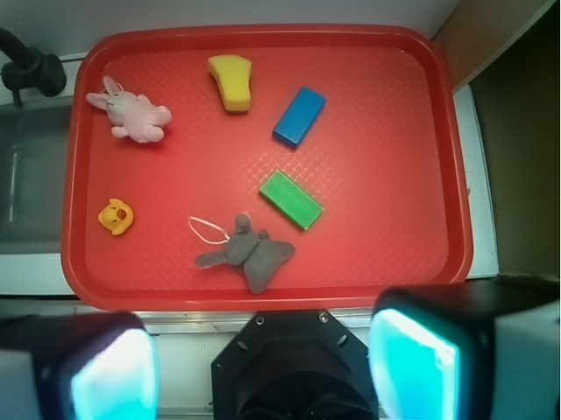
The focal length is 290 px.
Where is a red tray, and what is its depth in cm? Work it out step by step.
Pixel: (394, 174)
Edges: (67, 168), (463, 168)
Size in pixels = 463 - 67 = 396 px
Actual size ~ 40.6 cm
Distance = focal length * actual size / size in pixels = 290 * 40.6 / 396 = 29.7 cm
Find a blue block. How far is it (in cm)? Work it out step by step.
Pixel: (299, 115)
Edges: (283, 142), (316, 92)
Size in pixels = sqrt((316 - 283)**2 + (142 - 92)**2) = 60 px
Actual size ~ 6.4 cm
Distance = focal length * actual size / size in pixels = 290 * 6.4 / 60 = 30.9 cm
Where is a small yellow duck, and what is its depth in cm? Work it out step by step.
Pixel: (116, 217)
Edges: (103, 207), (130, 227)
Size in pixels = sqrt((130 - 103)**2 + (227 - 207)**2) = 34 px
Actual size ~ 3.3 cm
Distance = focal length * actual size / size in pixels = 290 * 3.3 / 34 = 28.1 cm
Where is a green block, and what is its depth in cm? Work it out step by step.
Pixel: (292, 199)
Edges: (268, 179), (315, 221)
Size in pixels = sqrt((315 - 268)**2 + (221 - 179)**2) = 63 px
Actual size ~ 6.1 cm
Distance = focal length * actual size / size in pixels = 290 * 6.1 / 63 = 28.1 cm
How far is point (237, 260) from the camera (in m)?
0.26
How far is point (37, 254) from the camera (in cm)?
30.1
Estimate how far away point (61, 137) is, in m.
0.31
